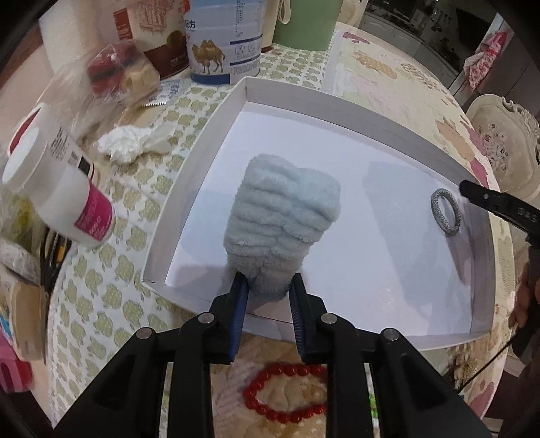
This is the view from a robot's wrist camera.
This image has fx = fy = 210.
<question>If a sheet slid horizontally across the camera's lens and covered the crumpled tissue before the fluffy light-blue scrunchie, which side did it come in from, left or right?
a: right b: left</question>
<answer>b</answer>
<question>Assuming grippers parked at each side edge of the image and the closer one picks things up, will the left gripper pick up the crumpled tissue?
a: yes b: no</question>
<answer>a</answer>
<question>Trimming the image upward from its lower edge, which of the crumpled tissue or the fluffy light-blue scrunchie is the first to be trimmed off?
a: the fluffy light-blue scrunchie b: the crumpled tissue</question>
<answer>a</answer>
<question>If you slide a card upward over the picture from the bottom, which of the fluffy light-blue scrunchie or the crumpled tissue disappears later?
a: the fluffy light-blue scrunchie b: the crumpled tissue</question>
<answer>b</answer>
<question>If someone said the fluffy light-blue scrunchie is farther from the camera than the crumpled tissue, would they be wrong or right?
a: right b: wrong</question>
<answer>b</answer>
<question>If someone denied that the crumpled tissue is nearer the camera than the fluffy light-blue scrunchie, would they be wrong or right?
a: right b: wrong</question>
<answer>a</answer>
